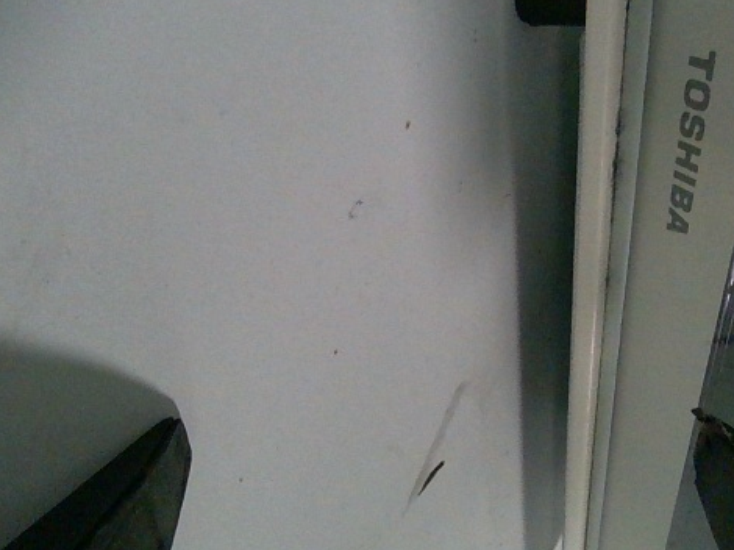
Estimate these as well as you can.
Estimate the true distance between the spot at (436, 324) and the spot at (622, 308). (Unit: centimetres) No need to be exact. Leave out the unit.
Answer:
5
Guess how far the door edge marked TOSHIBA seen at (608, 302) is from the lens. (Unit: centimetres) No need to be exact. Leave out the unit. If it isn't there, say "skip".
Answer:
17
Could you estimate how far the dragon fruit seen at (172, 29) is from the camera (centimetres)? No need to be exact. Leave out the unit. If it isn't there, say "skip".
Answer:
skip
